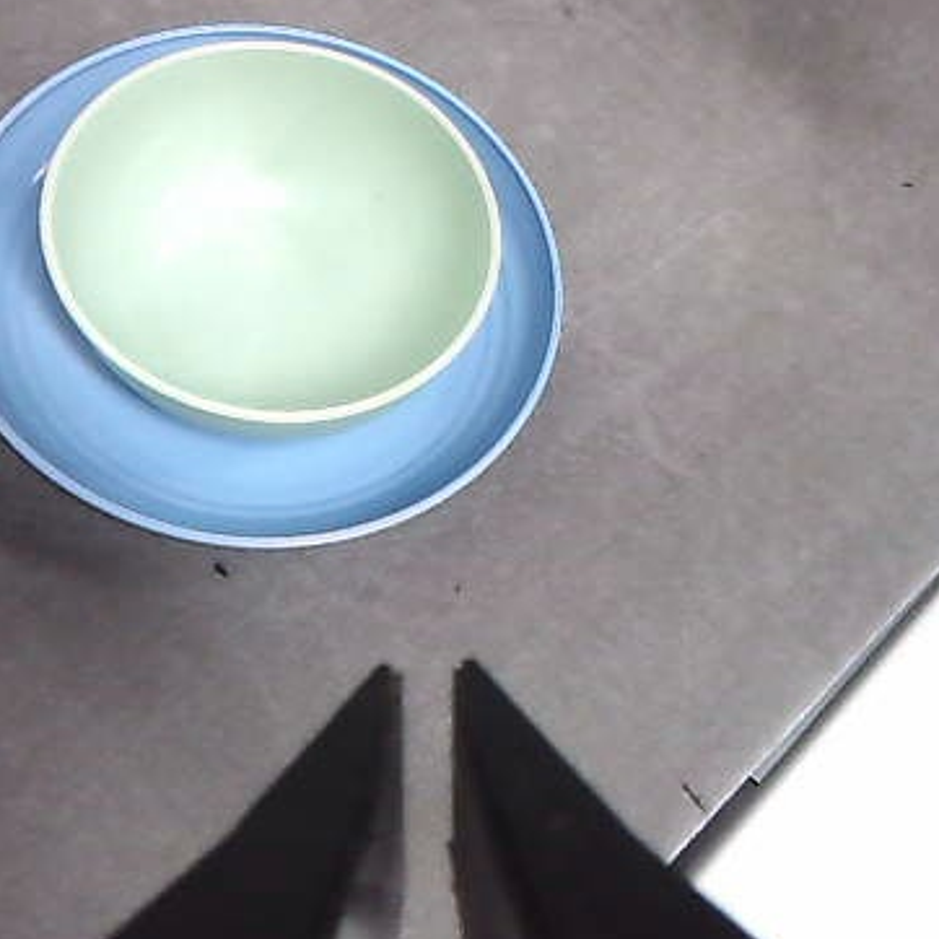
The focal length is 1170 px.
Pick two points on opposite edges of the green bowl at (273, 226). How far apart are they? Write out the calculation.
Physical size ~ 14.1 cm
Edges: (42, 233), (499, 233)
Apparent size = 499 - 42 = 457 px
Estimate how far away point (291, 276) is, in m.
0.410
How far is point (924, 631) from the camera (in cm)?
39.4
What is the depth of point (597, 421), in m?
0.411
